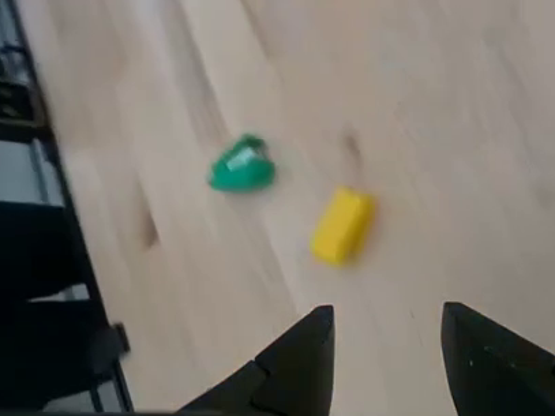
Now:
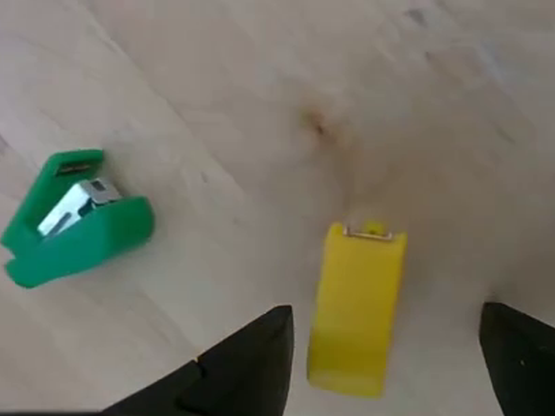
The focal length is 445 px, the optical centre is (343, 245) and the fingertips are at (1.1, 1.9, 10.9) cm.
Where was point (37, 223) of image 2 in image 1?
[227, 161]
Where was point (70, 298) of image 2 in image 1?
[224, 206]
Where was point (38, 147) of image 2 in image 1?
[238, 133]
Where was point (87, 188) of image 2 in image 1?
[253, 152]
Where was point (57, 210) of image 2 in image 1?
[237, 158]
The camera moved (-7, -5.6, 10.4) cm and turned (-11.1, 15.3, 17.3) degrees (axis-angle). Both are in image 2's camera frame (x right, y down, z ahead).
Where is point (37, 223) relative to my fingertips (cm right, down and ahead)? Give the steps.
In image 1: (227, 161)
Lens distortion: small
Corrected for the turn = (227, 161) rotated by (11.1, -15.3, -17.3) degrees = (39, 118)
Disparity in y = 118 - 223 = -105 px
Pixels from centre = 118 - 245 = -127 px
Depth = (focal length × move down - pixels from centre × move ahead) / disparity = (445 × (-5.6) - (-127) × 10.4) / (-105) = (-2492 - (-1320.8)) / (-105) = -1171.2 / (-105) = 11.2 cm
Right of the camera = (x - centre x) × depth / focal length = (37 - 343) × 11.2 / 445 = -7.7 cm
Down from the camera = (y - centre y) × depth / focal length = (223 - 245) × 11.2 / 445 = -0.6 cm
Offset = (right, down, depth) - fingertips = (-7.7, -0.6, 11.2) - (1.1, 1.9, 10.9) = (-8.8, -2.5, 0.3) cm
Between the fingers? no
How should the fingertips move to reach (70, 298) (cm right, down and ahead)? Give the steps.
In image 1: (224, 206)
Lens distortion: small
Corrected for the turn = (224, 206) rotated by (11.1, -15.3, -17.3) degrees = (57, 170)
Disparity in y = 170 - 298 = -128 px
Pixels from centre = 170 - 245 = -75 px
Depth = (focal length × move down - pixels from centre × move ahead) / disparity = (445 × (-5.6) - (-75) × 10.4) / (-128) = (-2492 - (-780)) / (-128) = -1712 / (-128) = 13.4 cm
Right of the camera = (x - centre x) × depth / focal length = (70 - 343) × 13.4 / 445 = -8.2 cm
Down from the camera = (y - centre y) × depth / focal length = (298 - 245) × 13.4 / 445 = 1.6 cm
Offset = (right, down, depth) - fingertips = (-8.2, 1.6, 13.4) - (1.1, 1.9, 10.9) = (-9.3, -0.3, 2.5) cm
Between the fingers? no
